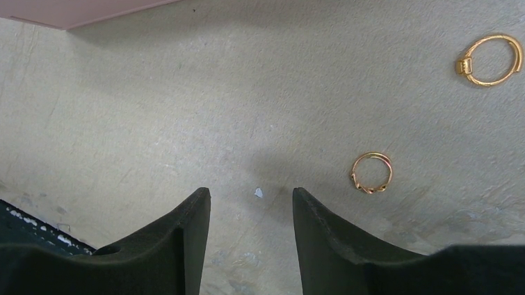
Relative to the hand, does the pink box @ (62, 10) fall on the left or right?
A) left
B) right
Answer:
A
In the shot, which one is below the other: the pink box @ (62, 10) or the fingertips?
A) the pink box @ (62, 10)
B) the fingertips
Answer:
B
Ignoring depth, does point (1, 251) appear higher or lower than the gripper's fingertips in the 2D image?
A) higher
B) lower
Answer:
B
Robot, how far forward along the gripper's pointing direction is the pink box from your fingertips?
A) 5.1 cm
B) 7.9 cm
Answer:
B
